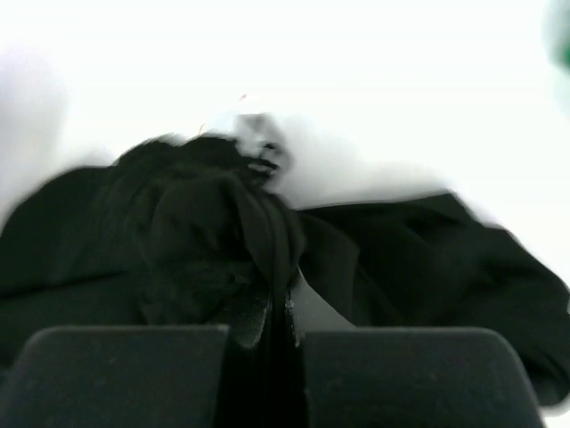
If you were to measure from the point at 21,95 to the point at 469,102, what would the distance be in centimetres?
35.6

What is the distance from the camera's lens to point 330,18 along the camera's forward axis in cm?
27.7

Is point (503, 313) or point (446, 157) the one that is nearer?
point (503, 313)

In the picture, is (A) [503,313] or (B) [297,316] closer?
(B) [297,316]

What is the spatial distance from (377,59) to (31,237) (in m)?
0.30

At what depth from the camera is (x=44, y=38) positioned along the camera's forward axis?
0.26m

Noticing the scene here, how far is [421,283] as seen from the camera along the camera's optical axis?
25.3cm

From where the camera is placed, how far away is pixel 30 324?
0.820 feet

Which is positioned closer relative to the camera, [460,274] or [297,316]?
[297,316]

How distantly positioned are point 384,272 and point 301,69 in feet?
0.56

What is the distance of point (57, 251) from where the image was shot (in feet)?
0.84

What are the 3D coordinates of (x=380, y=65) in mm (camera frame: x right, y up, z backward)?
(80, 122, -284)

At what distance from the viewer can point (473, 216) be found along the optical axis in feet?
0.92

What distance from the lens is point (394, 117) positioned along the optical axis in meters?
0.29

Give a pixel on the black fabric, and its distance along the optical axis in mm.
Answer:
(277, 259), 126 mm

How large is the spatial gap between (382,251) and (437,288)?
1.87 inches

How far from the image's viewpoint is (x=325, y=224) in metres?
0.25

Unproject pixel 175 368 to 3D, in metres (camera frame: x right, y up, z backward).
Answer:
(-0.010, -0.014, -0.031)
